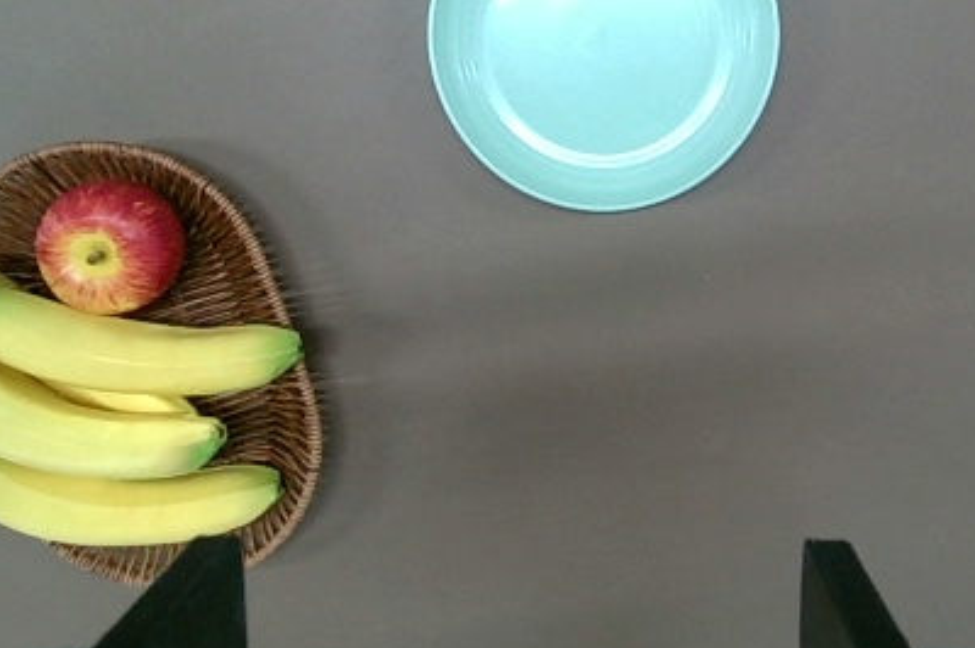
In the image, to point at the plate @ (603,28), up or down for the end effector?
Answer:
Up.
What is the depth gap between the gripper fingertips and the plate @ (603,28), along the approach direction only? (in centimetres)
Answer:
About 39.7 centimetres.
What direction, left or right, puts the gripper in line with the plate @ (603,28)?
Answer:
Right.
